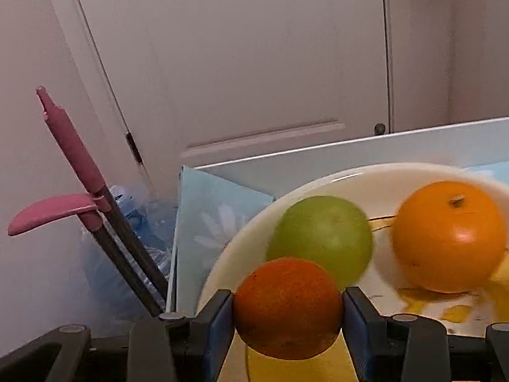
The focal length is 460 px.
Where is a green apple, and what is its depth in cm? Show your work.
Location: (324, 229)
Endpoints: (280, 219), (371, 255)
Apparent size = sqrt((371 - 280)**2 + (255 - 219)**2) = 98 px
Physical size ~ 5.0 cm
Distance from the camera = focal length * physical size / apparent size = 460 * 5.0 / 98 = 23.5 cm
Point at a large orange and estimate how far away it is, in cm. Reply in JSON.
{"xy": [449, 237], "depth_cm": 20.8}
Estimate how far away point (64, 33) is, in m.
1.037
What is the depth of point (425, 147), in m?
0.293
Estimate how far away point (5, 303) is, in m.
0.691
